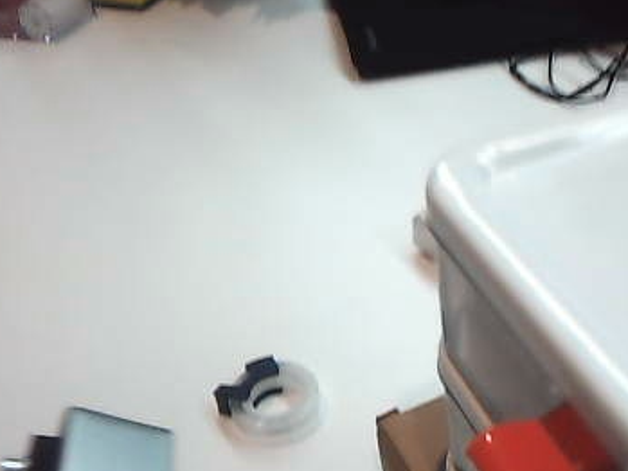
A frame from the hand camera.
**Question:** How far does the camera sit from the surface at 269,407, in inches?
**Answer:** 18.1 in

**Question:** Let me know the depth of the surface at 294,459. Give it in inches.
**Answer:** 16.9 in

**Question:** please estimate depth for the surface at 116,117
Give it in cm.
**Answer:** 76.6 cm

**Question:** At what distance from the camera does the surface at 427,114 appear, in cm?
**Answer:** 70.0 cm

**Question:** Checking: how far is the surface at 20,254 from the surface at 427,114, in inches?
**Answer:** 13.2 in

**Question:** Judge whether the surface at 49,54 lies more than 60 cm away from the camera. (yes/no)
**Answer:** yes

